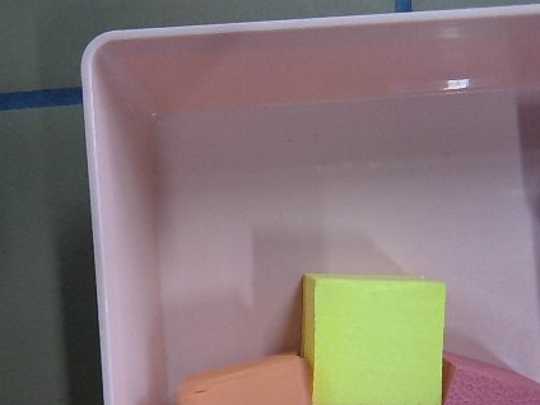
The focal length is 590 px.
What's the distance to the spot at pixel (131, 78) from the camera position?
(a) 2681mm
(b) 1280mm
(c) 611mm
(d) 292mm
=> (d)
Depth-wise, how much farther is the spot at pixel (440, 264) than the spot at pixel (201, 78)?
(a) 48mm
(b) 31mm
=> (a)
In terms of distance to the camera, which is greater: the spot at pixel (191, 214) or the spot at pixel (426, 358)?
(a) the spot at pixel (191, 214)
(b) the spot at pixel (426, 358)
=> (a)
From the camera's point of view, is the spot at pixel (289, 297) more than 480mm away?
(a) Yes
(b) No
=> (b)
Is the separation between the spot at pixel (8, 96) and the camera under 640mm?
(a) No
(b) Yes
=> (b)
